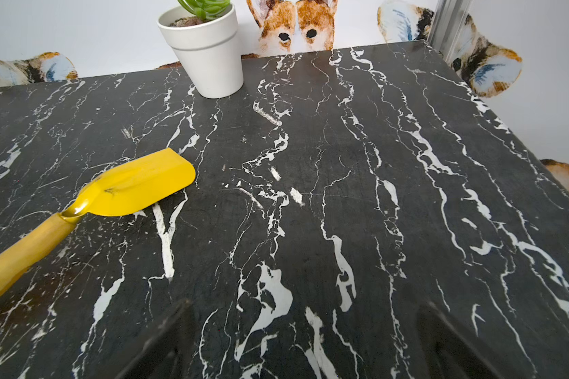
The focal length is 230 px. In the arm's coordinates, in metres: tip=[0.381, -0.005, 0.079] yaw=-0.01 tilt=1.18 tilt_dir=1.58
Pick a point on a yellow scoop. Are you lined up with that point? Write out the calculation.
Yellow scoop: pixel (137, 184)
Spot straight below the gripper: (314, 338)
Gap right in the image: about -0.152 m
Gap up in the image: about 0.102 m
Image right, in the arm's axes = (cos(yaw), sin(yaw)) = (cos(-0.01), sin(-0.01)) = (1.000, -0.010)
Image up, in the arm's axes = (-sin(yaw), cos(yaw)) = (0.010, 1.000)
Move = gap right * image right + gap up * image up = -0.152 * (1.000, -0.010) + 0.102 * (0.010, 1.000) = (-0.151, 0.104) m
New position = tip + move = (0.381, -0.005) + (-0.151, 0.104) = (0.230, 0.099) m
Distance to move = sqrt((-0.151)^2 + 0.104^2) = 0.183 m
Lined up (within 0.02 m)? 0.183 >= 0.02, so no
